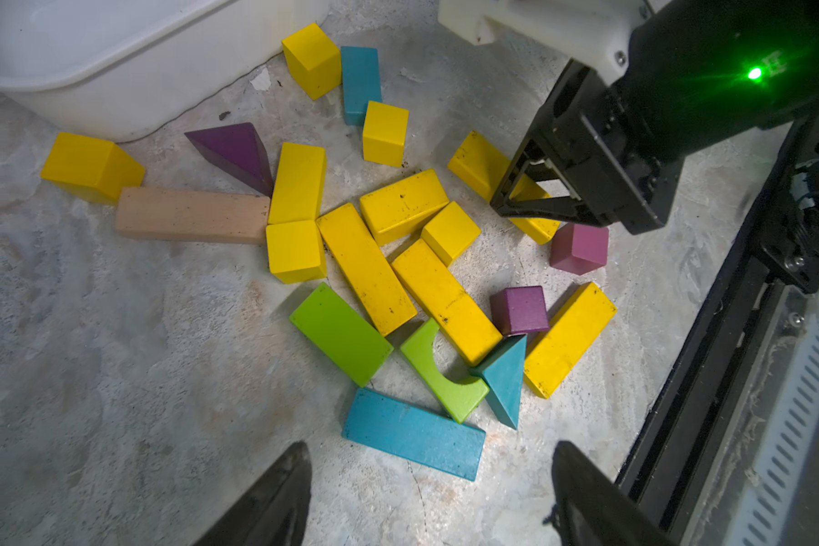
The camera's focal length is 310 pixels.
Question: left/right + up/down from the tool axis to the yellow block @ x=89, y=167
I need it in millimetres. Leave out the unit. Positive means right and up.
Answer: -204, 61

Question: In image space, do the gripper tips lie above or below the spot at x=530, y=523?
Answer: above

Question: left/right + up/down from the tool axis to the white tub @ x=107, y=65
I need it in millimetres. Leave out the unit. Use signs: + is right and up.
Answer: -173, 110

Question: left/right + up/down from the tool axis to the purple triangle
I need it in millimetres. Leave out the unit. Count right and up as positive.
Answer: -130, 70

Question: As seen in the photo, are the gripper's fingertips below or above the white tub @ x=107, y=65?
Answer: below

